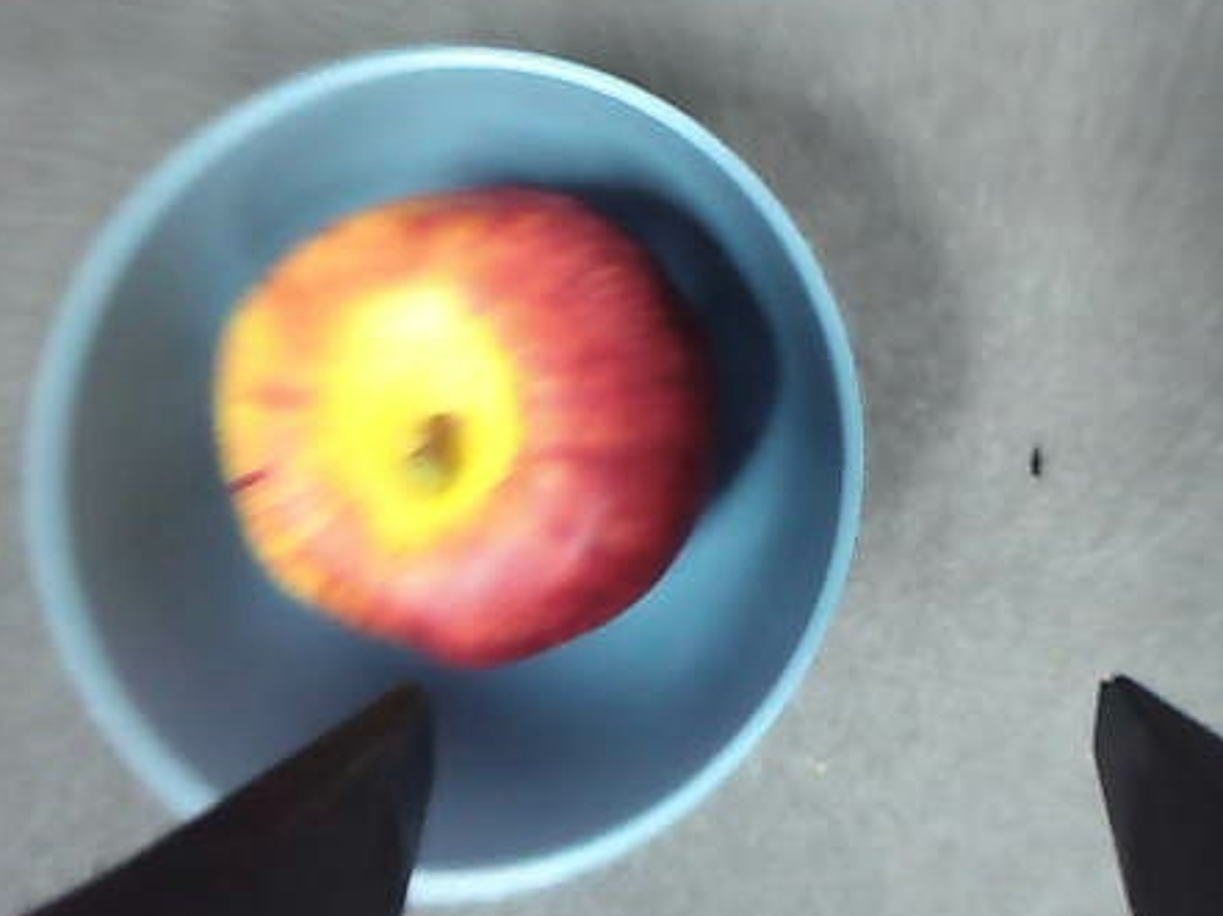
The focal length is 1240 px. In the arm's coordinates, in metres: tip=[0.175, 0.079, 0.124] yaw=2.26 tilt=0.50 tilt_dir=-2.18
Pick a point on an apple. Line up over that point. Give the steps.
Apple: pixel (460, 422)
Going straight down, the gripper lands at: (817, 677)
Offset right in the picture ≈ -0.048 m
Offset up in the picture ≈ 0.034 m
Picture right, in the arm's axes = (cos(yaw), sin(yaw)) = (cos(2.26), sin(2.26)) = (-0.636, 0.772)
Picture up, in the arm's axes = (-sin(yaw), cos(yaw)) = (-0.772, -0.636)
Move = offset right × picture right + offset up × picture up = -0.048 × (-0.636, 0.772) + 0.034 × (-0.772, -0.636) = (0.004, -0.059) m
Target = tip + move = (0.175, 0.079) + (0.004, -0.059) = (0.179, 0.020) m
Distance to move = √(0.004² + (-0.059)²) = 0.059 m
Already lined up (within 0.02 m)? 0.059 ≥ 0.02, so no
